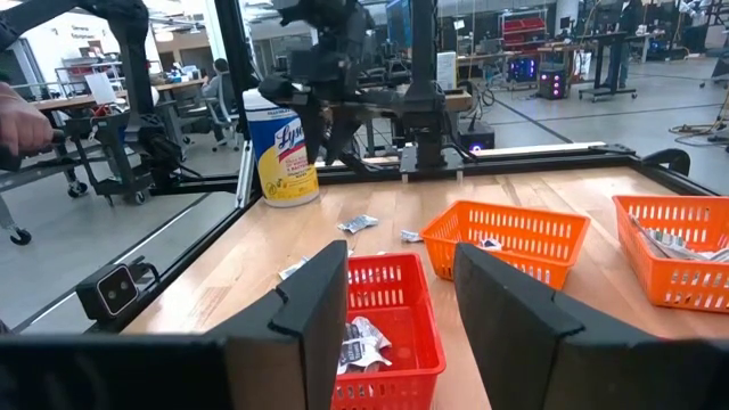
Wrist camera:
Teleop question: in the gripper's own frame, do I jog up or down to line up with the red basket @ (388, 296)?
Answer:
Down
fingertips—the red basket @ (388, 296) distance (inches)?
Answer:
Approximately 11.1 in
